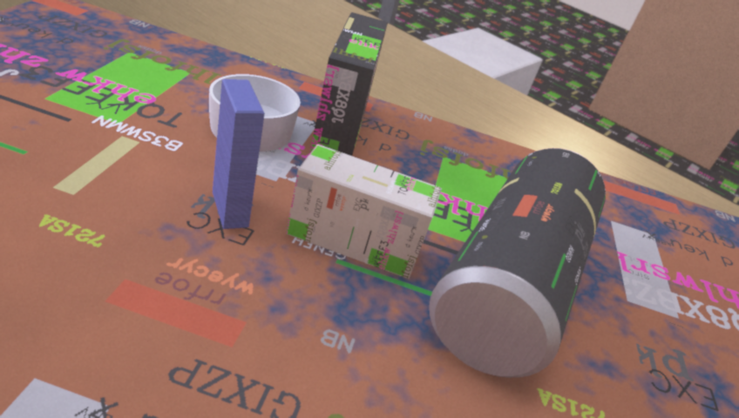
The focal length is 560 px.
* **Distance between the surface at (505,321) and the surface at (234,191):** 132 mm
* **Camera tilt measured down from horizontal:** 36°
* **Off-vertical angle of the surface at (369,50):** 90°
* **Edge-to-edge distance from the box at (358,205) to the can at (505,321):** 16 mm
